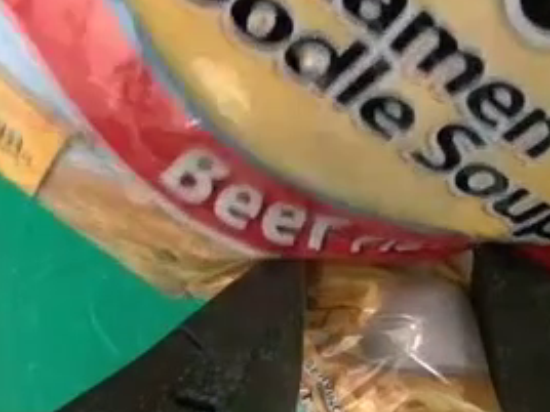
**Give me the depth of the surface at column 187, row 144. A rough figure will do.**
Roughly 8 cm.

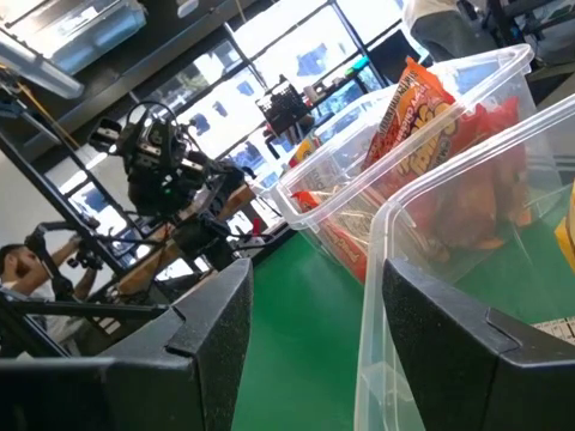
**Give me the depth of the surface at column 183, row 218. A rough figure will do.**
Roughly 74 cm.

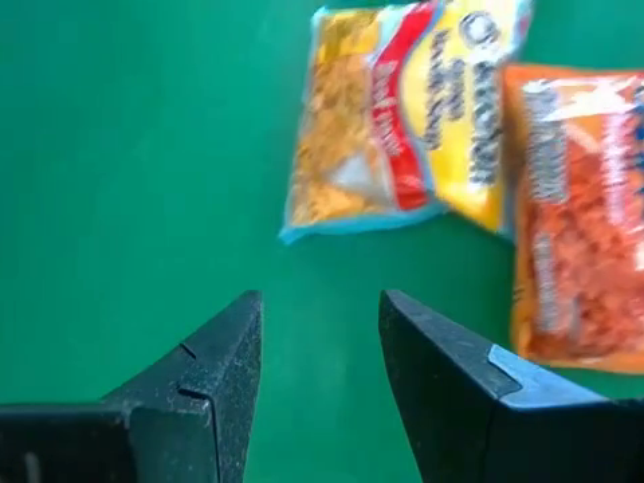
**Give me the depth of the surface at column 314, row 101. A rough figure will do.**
Roughly 23 cm.

